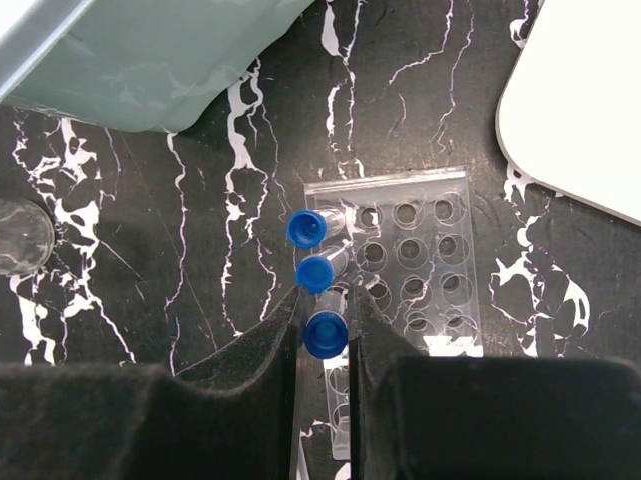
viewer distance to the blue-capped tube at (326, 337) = 11.6 centimetres
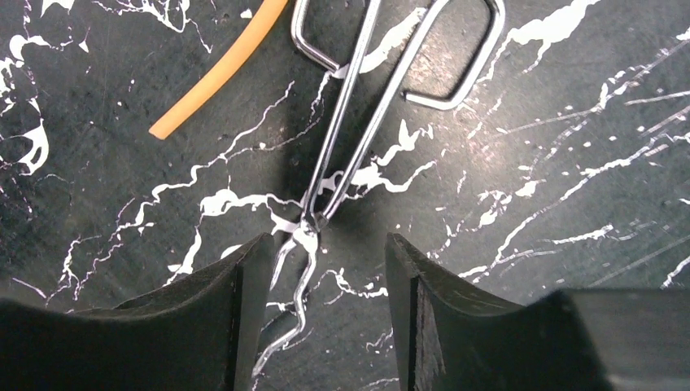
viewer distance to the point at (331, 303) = 19.5 centimetres
